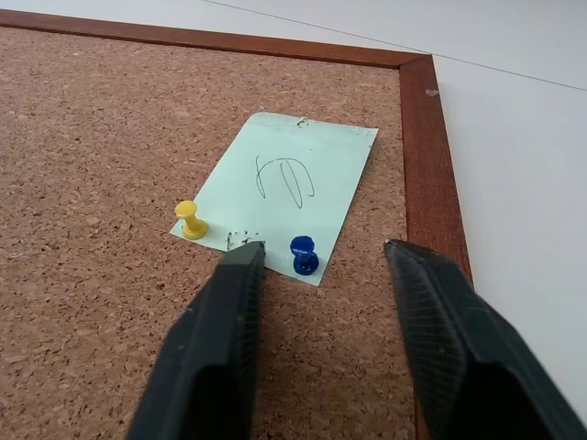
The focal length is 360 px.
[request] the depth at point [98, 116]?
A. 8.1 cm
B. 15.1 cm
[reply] B.
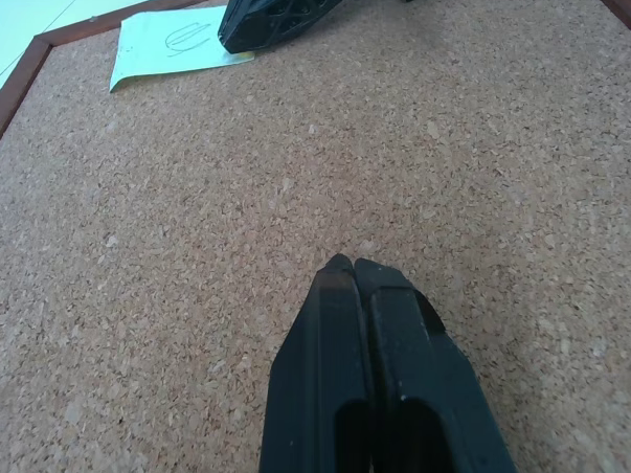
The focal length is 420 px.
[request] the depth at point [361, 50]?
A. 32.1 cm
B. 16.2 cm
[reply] B.
